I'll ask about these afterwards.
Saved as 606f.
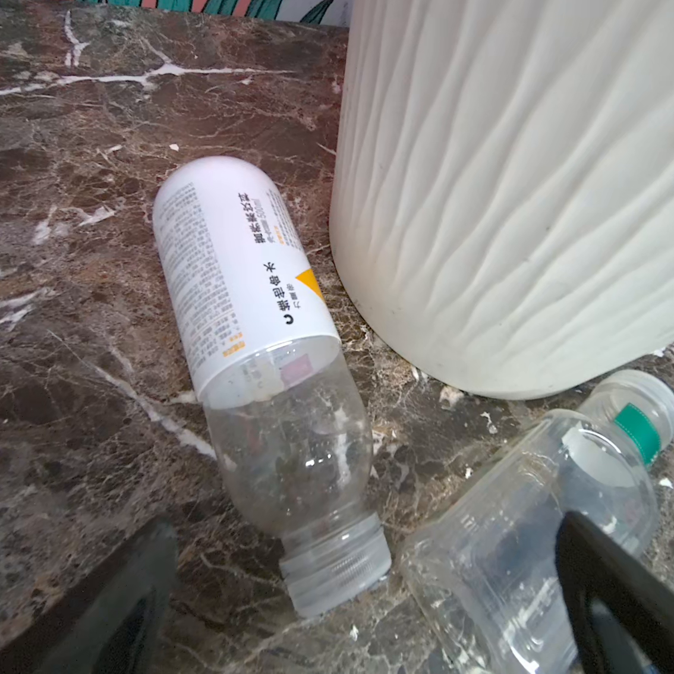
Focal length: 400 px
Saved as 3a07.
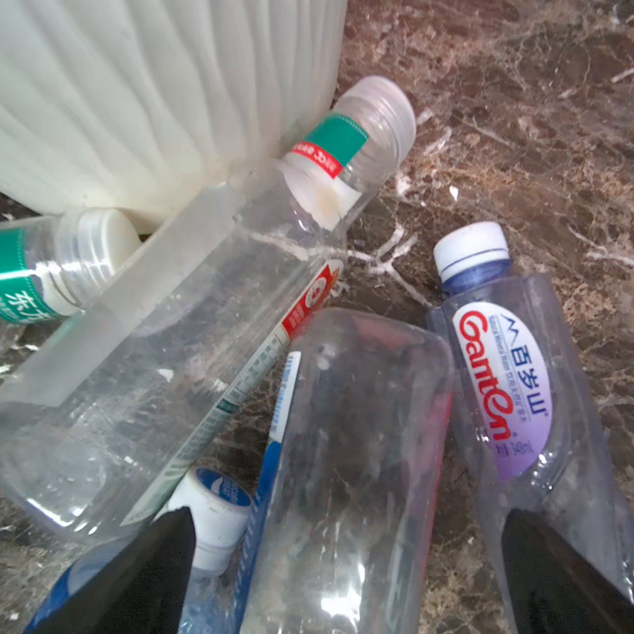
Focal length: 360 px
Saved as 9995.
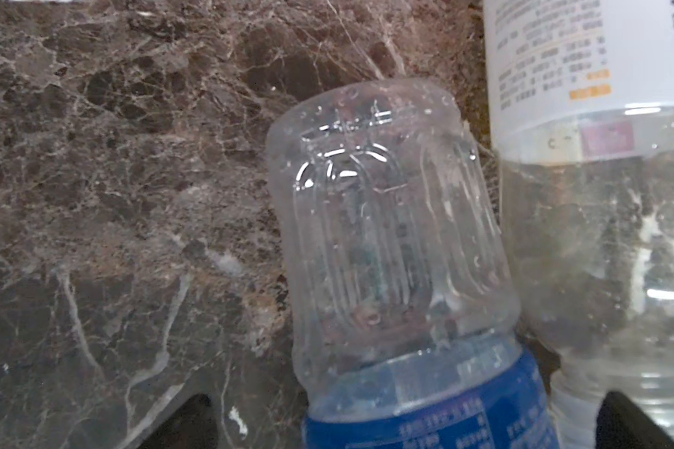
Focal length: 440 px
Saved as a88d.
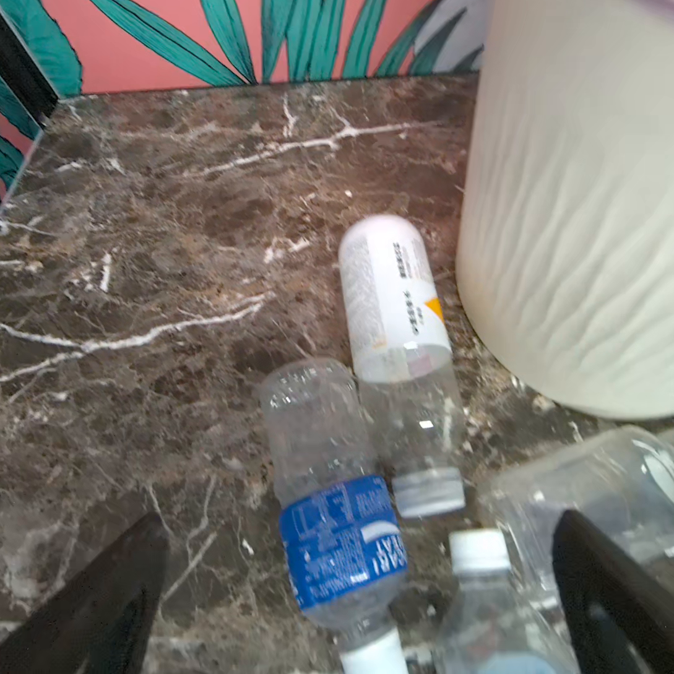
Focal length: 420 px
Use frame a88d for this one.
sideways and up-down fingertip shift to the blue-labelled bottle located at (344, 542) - 0.4 cm to the left; 10.9 cm down
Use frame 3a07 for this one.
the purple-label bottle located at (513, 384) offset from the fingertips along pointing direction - 4.7 cm
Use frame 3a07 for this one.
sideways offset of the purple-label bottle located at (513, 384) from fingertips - 6.4 cm to the right
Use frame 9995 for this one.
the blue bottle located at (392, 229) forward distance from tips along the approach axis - 2.6 cm
